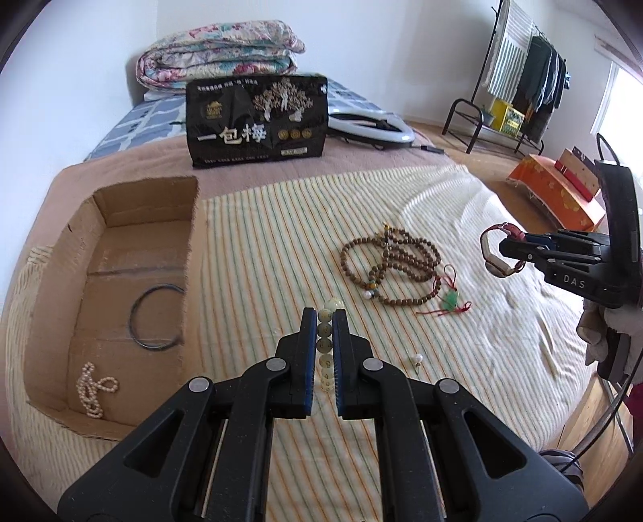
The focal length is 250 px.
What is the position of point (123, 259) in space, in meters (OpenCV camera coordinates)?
(-0.228, 0.007, 0.218)

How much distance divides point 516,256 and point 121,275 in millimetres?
409

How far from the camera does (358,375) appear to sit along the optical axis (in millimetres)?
77

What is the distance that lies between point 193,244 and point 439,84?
2.268 meters

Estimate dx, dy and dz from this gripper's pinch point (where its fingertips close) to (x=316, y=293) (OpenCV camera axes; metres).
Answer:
(-0.005, 0.004, 0.109)

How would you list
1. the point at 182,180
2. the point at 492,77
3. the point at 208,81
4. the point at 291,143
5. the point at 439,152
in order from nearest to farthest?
the point at 182,180 < the point at 208,81 < the point at 291,143 < the point at 439,152 < the point at 492,77

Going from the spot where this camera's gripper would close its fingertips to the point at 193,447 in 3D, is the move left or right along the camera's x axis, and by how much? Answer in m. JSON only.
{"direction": "left", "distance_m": 0.032}

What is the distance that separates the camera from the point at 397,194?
0.371 m

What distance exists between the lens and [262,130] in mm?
358

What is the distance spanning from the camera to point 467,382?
191mm

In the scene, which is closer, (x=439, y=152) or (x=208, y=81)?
(x=208, y=81)

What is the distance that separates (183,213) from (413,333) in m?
0.293

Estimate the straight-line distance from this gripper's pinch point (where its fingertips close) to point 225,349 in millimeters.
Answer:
112

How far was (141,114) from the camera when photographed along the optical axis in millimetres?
624

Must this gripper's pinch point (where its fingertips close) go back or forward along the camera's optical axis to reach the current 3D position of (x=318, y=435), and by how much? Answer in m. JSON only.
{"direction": "forward", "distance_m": 0.024}

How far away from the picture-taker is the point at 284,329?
211 millimetres

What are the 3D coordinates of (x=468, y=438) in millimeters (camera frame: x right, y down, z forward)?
(38, 48, 42)

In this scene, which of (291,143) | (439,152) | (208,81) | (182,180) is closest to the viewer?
(182,180)

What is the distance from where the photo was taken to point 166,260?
0.230 metres

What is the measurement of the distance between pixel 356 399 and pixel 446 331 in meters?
0.203

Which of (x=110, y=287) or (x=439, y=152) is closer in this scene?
(x=110, y=287)

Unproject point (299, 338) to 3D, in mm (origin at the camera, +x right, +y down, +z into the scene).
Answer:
(-9, 34, 94)

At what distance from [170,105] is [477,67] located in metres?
2.420

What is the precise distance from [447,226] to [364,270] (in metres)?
0.169

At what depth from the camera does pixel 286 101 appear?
346 millimetres

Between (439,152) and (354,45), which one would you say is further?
(354,45)

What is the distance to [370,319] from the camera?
22.9cm
